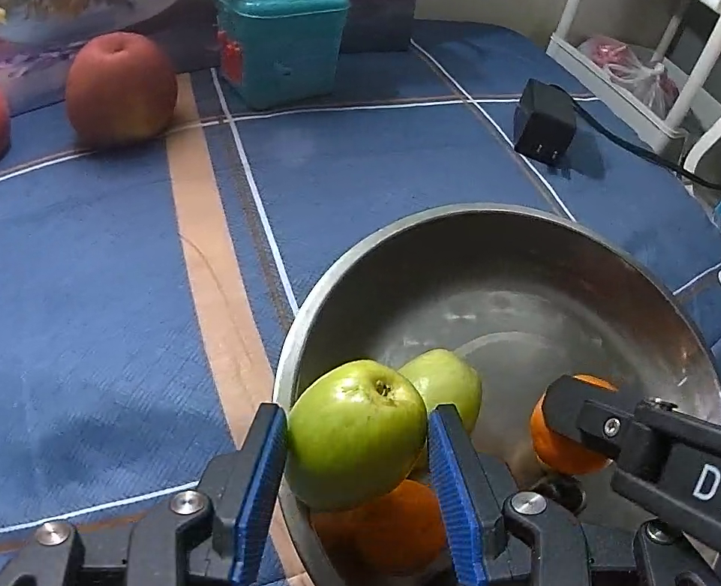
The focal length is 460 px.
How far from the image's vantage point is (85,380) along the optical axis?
0.176 metres

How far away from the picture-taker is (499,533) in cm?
7.1

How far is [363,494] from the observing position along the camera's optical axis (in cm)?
12.2

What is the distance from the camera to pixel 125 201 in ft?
0.777

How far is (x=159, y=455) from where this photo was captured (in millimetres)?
166

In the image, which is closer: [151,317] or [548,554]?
[548,554]

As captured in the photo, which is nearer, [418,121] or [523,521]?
[523,521]

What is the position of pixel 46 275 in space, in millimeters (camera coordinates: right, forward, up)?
(-165, 202, 9)

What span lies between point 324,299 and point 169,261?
0.297 feet

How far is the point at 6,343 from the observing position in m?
0.177

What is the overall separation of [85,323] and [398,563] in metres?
0.172

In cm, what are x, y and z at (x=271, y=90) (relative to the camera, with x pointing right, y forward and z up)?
(-6.2, 29.7, 14.2)

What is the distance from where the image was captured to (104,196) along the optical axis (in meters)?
0.237

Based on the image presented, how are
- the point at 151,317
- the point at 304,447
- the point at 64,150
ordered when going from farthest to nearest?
the point at 64,150, the point at 151,317, the point at 304,447

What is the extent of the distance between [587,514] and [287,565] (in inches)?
5.37

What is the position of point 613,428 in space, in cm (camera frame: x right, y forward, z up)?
(7.3, 11.4, -3.9)

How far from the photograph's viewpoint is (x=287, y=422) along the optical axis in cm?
12.5

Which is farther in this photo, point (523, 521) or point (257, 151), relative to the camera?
point (257, 151)

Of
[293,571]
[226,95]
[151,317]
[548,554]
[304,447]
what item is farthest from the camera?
[226,95]

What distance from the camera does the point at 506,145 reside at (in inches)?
12.98

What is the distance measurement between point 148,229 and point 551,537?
23.1 cm

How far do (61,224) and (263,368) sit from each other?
149 millimetres

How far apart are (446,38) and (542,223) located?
1.013 feet
